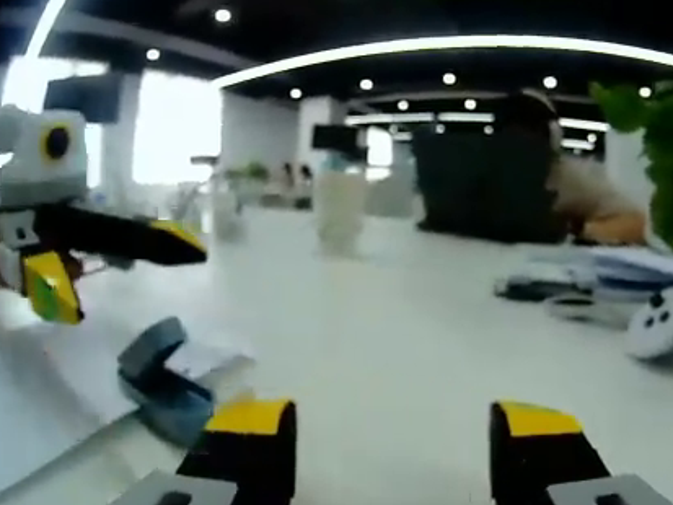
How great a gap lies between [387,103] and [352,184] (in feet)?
18.363

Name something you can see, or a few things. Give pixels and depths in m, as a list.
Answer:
- punch (163, 382): 0.157 m
- white controller (660, 324): 0.162 m

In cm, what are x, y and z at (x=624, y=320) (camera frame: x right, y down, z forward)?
(26.9, 6.7, 24.0)

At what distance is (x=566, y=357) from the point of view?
0.664 feet

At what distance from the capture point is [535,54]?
374.0 cm

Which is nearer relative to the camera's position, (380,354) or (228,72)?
(380,354)

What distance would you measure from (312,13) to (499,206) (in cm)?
401.9

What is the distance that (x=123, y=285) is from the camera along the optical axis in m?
0.362

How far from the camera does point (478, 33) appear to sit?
3.481 meters

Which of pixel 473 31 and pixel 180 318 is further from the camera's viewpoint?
pixel 473 31

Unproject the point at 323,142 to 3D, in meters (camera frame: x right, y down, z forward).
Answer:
(-0.200, -1.486, 4.545)

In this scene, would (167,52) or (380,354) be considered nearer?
(380,354)

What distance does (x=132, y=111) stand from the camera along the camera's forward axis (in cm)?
409.8

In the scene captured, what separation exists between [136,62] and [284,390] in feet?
18.222

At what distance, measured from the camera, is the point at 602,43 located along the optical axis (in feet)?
8.767

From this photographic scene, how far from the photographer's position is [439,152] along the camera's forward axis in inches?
27.72

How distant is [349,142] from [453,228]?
13.342 feet

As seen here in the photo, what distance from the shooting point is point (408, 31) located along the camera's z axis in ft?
12.365
